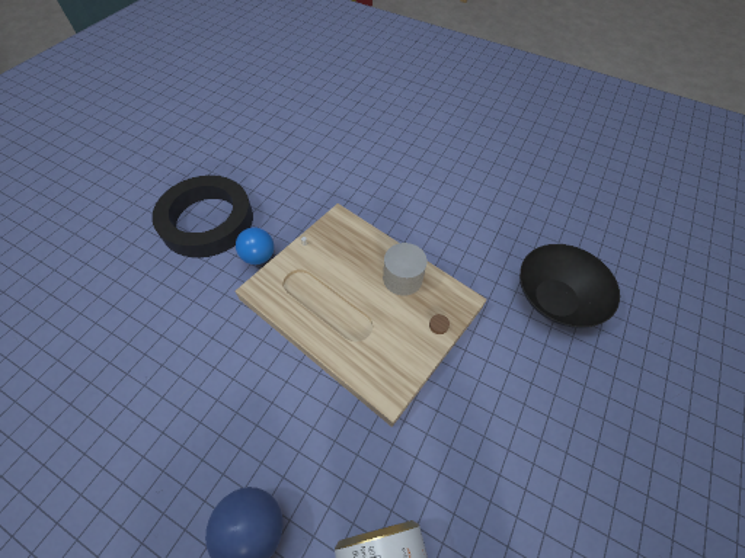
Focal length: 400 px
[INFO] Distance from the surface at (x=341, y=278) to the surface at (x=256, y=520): 237 mm
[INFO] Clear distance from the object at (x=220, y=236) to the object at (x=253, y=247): 13 mm
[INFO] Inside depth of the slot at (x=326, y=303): 6 mm
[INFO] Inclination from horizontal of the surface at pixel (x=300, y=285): 0 degrees
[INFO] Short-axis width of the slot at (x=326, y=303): 34 mm
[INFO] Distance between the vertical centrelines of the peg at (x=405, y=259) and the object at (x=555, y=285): 176 mm
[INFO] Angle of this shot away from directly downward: 32 degrees
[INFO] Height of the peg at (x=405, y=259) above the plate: 36 mm
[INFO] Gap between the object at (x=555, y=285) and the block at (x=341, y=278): 38 mm
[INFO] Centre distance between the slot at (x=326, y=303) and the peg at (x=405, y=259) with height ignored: 88 mm
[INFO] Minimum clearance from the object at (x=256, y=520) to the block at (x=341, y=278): 108 mm
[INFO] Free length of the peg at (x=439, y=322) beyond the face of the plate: 6 mm
